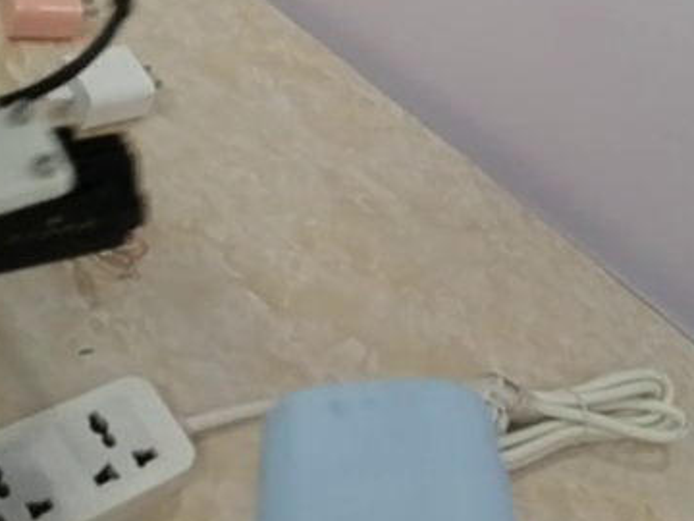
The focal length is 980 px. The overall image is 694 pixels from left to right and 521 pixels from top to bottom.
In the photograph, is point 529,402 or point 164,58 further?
point 164,58

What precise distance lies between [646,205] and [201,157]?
295 millimetres

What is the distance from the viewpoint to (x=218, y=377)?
0.470 m

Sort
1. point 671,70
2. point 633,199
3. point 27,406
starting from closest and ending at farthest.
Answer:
point 27,406 < point 671,70 < point 633,199

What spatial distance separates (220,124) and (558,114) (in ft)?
0.734

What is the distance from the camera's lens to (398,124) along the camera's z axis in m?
0.657

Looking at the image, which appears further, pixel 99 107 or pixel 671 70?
pixel 671 70

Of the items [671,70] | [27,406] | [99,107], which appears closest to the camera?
[27,406]

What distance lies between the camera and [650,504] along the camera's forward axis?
1.739ft

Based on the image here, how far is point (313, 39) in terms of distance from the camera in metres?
0.679

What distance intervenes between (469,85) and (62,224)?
45.4cm

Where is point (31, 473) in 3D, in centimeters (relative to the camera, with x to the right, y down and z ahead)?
(-12.1, 8.3, 36.8)

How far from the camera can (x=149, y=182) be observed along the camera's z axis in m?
0.532

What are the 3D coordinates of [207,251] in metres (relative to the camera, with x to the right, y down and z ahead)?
(-0.074, -0.004, 0.517)

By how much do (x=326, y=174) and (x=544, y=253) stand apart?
0.504 ft

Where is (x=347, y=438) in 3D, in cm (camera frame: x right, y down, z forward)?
(0.0, 1.8, 9.7)

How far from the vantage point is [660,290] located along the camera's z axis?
26.12 inches

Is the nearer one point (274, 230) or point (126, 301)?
point (126, 301)

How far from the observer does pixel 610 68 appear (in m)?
0.604

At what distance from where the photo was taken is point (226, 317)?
1.623 feet

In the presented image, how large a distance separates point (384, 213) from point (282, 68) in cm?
12.9

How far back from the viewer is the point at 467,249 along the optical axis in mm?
603

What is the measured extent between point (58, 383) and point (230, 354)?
8.8 centimetres
